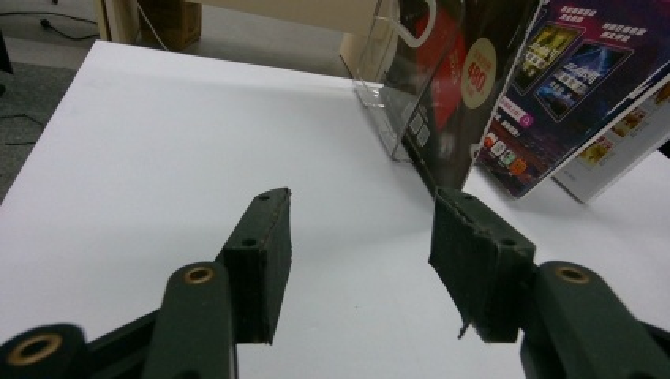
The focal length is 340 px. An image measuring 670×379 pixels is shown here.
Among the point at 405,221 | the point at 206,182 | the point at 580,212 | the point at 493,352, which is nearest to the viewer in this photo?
the point at 493,352

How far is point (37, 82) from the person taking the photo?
1.24m

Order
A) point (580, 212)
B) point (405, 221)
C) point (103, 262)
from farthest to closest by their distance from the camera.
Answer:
point (580, 212), point (405, 221), point (103, 262)

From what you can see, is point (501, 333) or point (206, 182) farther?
point (206, 182)

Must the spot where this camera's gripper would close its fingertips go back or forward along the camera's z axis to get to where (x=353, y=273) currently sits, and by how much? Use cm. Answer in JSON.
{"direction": "forward", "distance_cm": 11.6}

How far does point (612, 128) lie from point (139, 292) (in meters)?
0.43

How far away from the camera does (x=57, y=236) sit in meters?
0.20

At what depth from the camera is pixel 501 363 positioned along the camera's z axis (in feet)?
0.70

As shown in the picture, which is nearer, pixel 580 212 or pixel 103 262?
pixel 103 262

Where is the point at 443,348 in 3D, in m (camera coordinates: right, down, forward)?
(0.067, 0.097, 0.210)

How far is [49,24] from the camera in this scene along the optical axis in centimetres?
151.7

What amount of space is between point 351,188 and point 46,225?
0.680 ft

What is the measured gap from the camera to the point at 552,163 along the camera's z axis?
0.30m

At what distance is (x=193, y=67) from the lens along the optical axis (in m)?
0.37

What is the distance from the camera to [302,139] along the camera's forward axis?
1.067 ft

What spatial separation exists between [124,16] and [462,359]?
1742mm

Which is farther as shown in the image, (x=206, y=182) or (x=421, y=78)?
(x=421, y=78)

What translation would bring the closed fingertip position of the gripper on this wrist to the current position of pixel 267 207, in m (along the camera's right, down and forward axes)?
(-0.027, -0.003, -0.021)

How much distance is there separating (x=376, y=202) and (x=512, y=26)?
0.510ft

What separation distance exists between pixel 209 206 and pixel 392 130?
0.21m

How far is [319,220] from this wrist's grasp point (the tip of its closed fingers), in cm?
14.5

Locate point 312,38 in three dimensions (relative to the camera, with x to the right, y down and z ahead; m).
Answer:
(-0.148, -1.021, 2.304)

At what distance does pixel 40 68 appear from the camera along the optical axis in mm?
1299

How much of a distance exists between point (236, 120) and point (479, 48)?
0.698ft

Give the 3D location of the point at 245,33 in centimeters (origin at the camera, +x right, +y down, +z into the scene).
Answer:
(-53.4, -94.4, 206.3)

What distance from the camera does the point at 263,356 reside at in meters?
0.18

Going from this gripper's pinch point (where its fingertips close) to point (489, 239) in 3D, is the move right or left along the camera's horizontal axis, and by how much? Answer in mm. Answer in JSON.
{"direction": "right", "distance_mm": 24}
